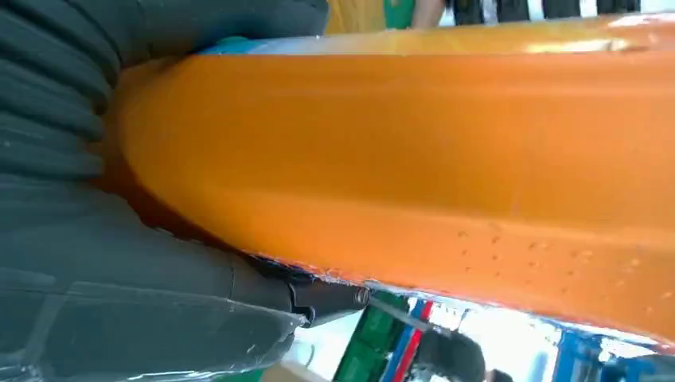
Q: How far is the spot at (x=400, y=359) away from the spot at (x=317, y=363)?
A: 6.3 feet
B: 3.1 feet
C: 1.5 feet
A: B
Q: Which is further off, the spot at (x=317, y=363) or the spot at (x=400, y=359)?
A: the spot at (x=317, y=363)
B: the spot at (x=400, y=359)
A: B
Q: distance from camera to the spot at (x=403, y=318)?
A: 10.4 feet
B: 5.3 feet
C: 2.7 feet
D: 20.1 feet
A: B
